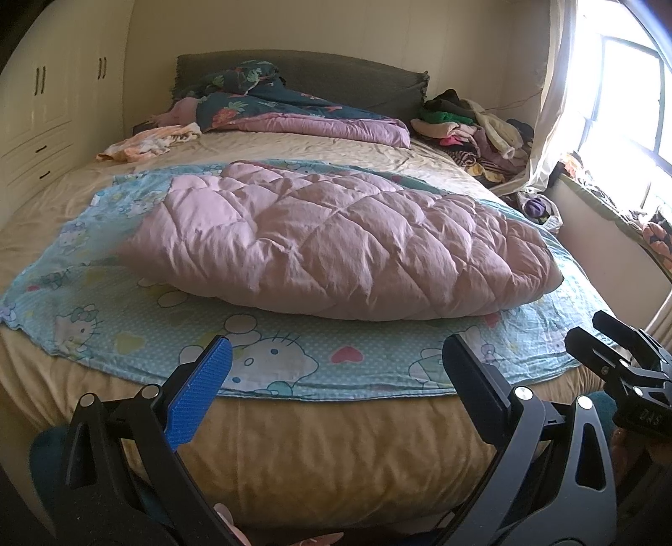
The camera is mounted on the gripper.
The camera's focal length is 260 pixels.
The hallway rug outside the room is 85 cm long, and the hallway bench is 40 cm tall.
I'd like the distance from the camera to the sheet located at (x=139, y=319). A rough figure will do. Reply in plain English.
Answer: 22 cm, roughly.
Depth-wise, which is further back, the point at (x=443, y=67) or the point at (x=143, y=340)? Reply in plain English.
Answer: That's the point at (x=443, y=67).
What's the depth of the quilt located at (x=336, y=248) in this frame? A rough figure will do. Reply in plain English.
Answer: Close to 23 cm.
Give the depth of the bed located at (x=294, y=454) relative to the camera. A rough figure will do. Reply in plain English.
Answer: Roughly 17 cm.
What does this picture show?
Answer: It shows a bedroom with a folded pink quilt lying on a blue cartoon-patterned cover on a bed, with black grippers in the foreground and piles of clothes near the window.
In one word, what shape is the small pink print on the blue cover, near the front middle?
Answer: Heart
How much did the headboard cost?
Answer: Can't tell from the photo.
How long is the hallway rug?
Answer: The hallway rug is 85 cm long.
